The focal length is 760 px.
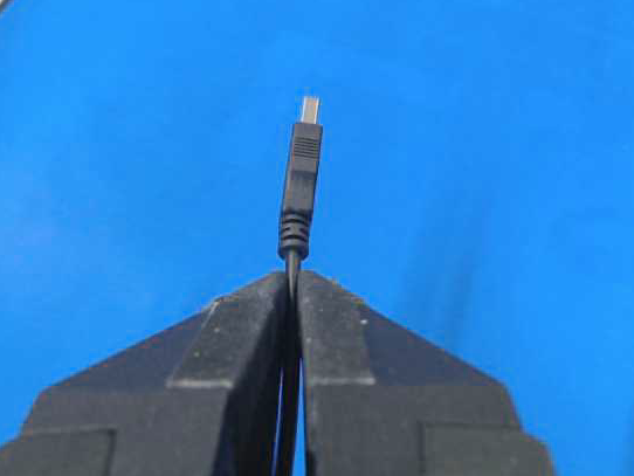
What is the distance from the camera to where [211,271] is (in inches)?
10.57

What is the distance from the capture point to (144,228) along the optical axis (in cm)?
27.9

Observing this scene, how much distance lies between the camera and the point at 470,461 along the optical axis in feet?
0.231

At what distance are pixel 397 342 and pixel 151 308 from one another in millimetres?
173

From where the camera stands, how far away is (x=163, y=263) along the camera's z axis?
0.272 meters

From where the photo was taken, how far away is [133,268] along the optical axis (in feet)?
0.887

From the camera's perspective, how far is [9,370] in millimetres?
249

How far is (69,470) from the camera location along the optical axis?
6.7cm

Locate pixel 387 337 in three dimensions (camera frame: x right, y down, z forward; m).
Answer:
(0.010, 0.014, 0.105)

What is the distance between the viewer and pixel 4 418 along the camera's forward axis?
239 millimetres

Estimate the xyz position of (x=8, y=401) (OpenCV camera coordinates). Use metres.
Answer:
(-0.100, 0.053, 0.243)

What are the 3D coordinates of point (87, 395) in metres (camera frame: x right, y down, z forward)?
(-0.024, 0.017, 0.079)

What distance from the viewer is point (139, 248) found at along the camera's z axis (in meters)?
0.274
